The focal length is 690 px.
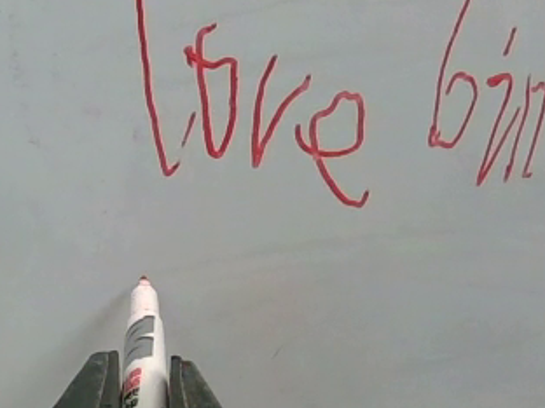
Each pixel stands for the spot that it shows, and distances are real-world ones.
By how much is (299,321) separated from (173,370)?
0.13 m

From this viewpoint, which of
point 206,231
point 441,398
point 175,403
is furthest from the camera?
point 441,398

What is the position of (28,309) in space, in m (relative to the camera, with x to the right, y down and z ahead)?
(-0.076, 0.033, 0.205)

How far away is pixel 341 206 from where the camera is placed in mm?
252

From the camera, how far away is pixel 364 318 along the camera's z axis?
0.27 m

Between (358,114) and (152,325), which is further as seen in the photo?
(358,114)

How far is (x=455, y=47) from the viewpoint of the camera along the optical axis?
25.8cm

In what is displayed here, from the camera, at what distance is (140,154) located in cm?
21.3

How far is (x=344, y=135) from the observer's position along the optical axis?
248 mm

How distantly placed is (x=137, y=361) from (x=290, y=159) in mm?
111

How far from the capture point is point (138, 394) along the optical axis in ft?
0.42

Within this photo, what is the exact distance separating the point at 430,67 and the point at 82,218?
0.433ft

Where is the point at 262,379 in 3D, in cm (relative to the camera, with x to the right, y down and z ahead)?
(-0.3, 6.4, 24.7)

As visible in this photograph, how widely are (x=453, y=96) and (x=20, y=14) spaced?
154mm

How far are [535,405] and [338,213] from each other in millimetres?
150

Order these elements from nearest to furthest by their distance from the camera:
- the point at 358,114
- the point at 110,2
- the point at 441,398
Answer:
the point at 110,2 < the point at 358,114 < the point at 441,398

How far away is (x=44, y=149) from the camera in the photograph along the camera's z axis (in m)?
0.20

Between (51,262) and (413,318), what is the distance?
0.478 ft

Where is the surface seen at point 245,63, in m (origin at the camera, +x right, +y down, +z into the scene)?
(-0.009, -0.044, 0.223)

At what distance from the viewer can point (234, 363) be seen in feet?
0.79

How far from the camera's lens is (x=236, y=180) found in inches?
9.13

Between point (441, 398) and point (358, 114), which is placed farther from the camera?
point (441, 398)

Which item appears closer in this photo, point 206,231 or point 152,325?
point 152,325
